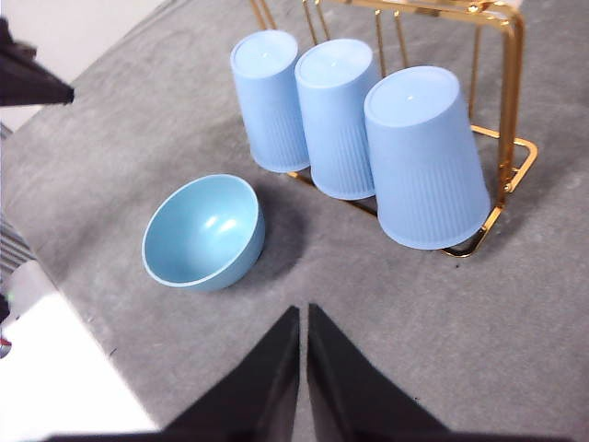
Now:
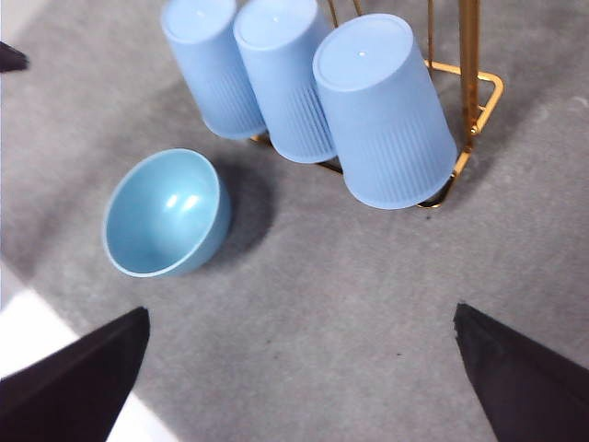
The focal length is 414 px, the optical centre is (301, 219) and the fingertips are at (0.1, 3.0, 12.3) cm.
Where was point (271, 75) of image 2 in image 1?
[323, 112]
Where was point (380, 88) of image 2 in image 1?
[424, 127]
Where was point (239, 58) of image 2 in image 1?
[296, 95]
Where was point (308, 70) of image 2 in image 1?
[358, 111]
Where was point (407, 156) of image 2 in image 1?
[443, 196]
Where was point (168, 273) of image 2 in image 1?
[198, 285]
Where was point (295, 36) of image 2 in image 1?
[350, 79]
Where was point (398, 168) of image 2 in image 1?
[433, 208]
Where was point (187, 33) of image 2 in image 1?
[252, 69]
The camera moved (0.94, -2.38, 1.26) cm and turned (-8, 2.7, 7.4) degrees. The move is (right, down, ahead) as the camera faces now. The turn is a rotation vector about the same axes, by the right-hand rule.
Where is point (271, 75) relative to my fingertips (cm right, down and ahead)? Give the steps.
In image 1: (323, 112)
Lens distortion: small
With the camera's turn undone = (323, 112) rotated by (8, -2.7, -7.4) degrees = (286, 47)
Parallax in y = 47 − 75 = -28 px
Pixels from centre = 47 − 219 = -172 px
Depth = (focal length × move down − pixels from centre × move ahead) / parallax = (414 × (-2.38) − (-172) × 1.26) / (-28) = (-985.32 − (-216.72)) / (-28) = -768.6 / (-28) = 27.4 cm
Right of the camera = (x − centre x) × depth / focal length = (271 − 301) × 27.4 / 414 = -2.0 cm
Down from the camera = (y − centre y) × depth / focal length = (75 − 219) × 27.4 / 414 = -9.5 cm
Offset = (right, down, depth) − fingertips = (-2.0, -9.5, 27.4) − (0.1, 3.0, 12.3) = (-2.1, -12.5, 15.1) cm
If I closed now, would that point be between the fingertips? no
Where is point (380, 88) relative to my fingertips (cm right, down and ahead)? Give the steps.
In image 1: (424, 127)
Lens distortion: small
With the camera's turn undone = (424, 127) rotated by (8, -2.7, -7.4) degrees = (391, 51)
Parallax in y = 51 − 88 = -37 px
Pixels from centre = 51 − 219 = -168 px
Depth = (focal length × move down − pixels from centre × move ahead) / parallax = (414 × (-2.38) − (-168) × 1.26) / (-37) = (-985.32 − (-211.68)) / (-37) = -773.64 / (-37) = 20.9 cm
Right of the camera = (x − centre x) × depth / focal length = (380 − 301) × 20.9 / 414 = 4.0 cm
Down from the camera = (y − centre y) × depth / focal length = (88 − 219) × 20.9 / 414 = -6.6 cm
Offset = (right, down, depth) − fingertips = (4.0, -6.6, 20.9) − (0.1, 3.0, 12.3) = (3.9, -9.6, 8.6) cm
If I closed now, would that point be between the fingertips? no
